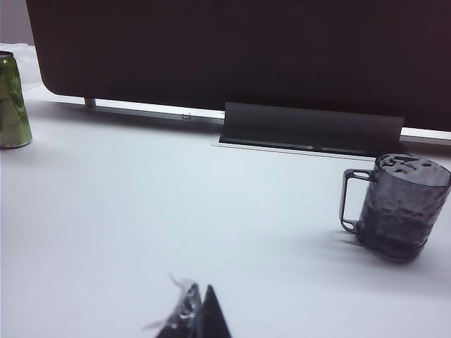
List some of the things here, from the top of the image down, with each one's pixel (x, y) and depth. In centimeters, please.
black monitor: [378, 57]; 62.0 cm
green can: [15, 129]; 51.5 cm
dark glass mug: [406, 194]; 32.1 cm

